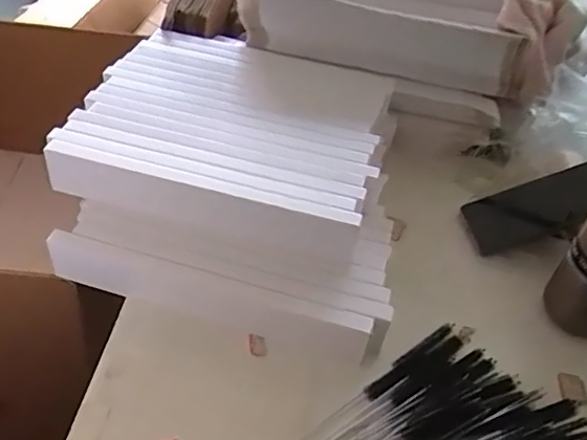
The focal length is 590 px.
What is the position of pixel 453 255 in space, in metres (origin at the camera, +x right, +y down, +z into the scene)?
(0.176, 0.039, 0.660)

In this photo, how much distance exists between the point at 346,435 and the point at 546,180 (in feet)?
1.246

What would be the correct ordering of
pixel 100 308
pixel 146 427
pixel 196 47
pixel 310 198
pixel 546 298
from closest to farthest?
pixel 146 427 < pixel 310 198 < pixel 546 298 < pixel 196 47 < pixel 100 308

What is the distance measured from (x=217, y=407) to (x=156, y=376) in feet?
0.199

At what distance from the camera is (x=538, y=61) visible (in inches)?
29.65

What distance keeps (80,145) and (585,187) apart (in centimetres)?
52.4

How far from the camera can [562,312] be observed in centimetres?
58.7

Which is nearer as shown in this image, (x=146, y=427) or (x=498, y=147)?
(x=146, y=427)

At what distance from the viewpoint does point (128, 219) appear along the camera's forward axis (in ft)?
1.890

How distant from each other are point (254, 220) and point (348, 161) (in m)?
0.113

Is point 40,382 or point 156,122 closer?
point 156,122

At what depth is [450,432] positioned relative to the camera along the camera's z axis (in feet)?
1.567

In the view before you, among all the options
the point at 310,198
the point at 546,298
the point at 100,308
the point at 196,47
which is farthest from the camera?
the point at 100,308

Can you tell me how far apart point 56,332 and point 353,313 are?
0.516 meters

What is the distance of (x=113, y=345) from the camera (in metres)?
0.528

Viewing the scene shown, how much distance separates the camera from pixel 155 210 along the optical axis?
568mm

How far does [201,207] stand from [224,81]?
201mm

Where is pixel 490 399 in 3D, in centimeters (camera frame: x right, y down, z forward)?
(16.7, 15.3, 51.0)

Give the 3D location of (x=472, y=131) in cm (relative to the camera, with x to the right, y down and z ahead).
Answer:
(21.9, -10.9, 73.3)

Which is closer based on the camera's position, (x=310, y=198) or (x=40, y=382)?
(x=310, y=198)

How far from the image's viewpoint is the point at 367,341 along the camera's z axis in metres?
0.517

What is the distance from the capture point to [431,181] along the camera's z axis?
723 millimetres

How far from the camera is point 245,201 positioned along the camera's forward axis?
0.540 metres
